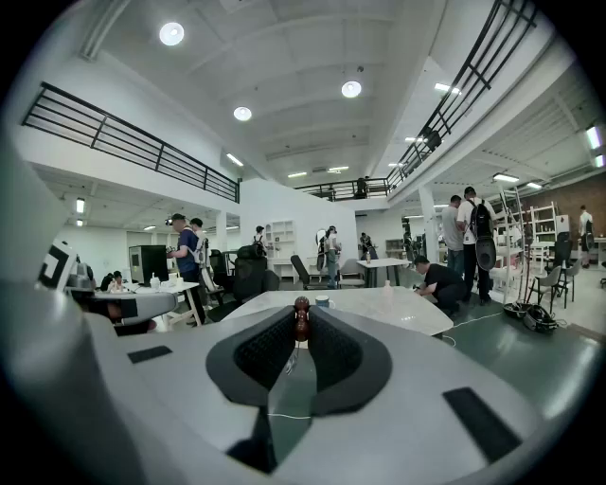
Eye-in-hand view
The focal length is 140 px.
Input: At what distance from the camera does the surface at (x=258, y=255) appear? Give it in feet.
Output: roughly 5.0ft
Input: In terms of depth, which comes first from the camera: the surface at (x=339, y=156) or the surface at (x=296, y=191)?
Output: the surface at (x=296, y=191)
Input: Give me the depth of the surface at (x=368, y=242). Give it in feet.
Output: roughly 15.8ft
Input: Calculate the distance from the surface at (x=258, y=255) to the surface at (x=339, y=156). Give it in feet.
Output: roughly 21.4ft
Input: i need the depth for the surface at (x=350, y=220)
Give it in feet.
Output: roughly 12.3ft
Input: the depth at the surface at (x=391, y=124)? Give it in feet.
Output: roughly 10.5ft
